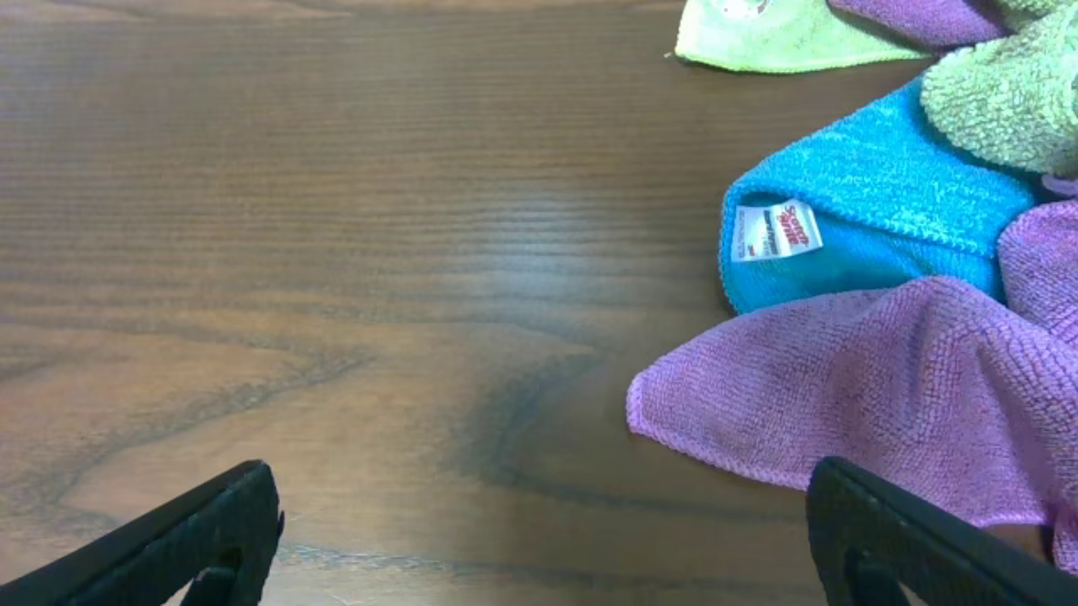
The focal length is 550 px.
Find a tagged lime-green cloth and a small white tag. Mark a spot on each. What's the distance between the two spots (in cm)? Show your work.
Tagged lime-green cloth: at (777, 36), depth ~ 23.6 cm
Small white tag: at (777, 229), depth ~ 19.8 cm
Offset in the image plane ~ 9.1 cm
Depth offset = 23.6 - 19.8 = 3.8 cm
Distance = sqrt(offset in the image plane**2 + depth offset**2) = sqrt(9.1**2 + 3.8**2) = 9.9 cm
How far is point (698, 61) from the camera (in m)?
0.24
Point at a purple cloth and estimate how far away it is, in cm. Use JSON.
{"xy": [912, 379], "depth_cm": 14.3}
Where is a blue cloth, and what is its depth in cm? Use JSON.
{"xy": [915, 204], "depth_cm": 18.0}
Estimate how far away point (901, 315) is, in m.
0.15
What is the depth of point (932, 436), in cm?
14.0
